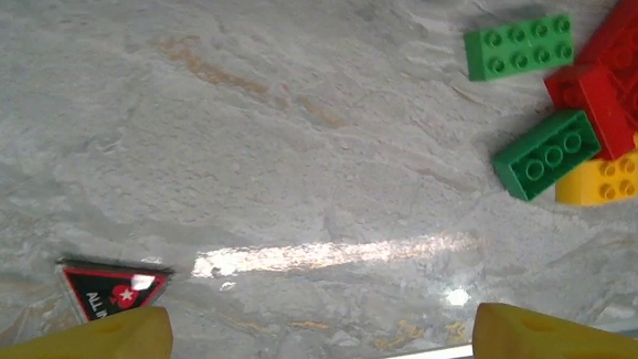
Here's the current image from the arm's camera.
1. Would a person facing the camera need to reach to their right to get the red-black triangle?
yes
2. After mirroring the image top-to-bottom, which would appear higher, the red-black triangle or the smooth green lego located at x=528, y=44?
the red-black triangle
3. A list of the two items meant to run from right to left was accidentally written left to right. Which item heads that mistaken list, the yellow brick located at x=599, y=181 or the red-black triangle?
the red-black triangle
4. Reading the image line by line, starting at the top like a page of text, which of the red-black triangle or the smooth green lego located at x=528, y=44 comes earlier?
the smooth green lego
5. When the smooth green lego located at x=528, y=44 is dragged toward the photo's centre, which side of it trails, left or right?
right
